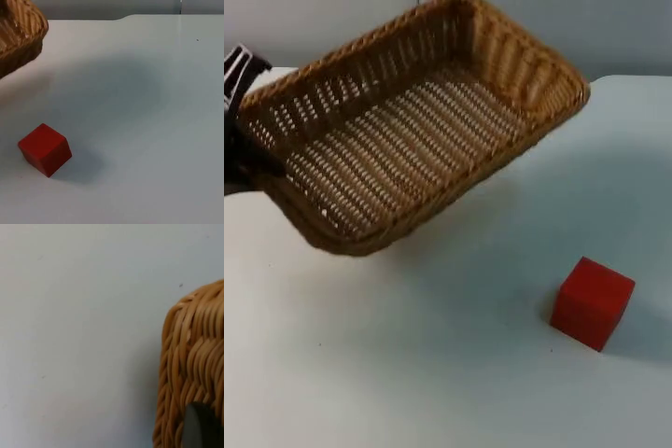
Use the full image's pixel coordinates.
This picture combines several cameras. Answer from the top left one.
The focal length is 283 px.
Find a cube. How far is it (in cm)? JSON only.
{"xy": [44, 148], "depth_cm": 40.4}
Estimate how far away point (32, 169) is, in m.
0.44
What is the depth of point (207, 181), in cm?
42.9
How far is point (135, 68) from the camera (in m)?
0.61
